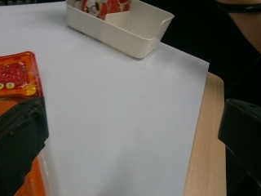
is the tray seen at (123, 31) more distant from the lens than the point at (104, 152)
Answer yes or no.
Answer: Yes
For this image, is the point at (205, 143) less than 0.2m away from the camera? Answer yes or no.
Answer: No
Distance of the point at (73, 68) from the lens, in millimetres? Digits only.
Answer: 293
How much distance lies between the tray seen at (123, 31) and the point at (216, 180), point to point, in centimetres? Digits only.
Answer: 30.2
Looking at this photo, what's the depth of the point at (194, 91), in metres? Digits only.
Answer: 0.368
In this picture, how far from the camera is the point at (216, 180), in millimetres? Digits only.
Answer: 235
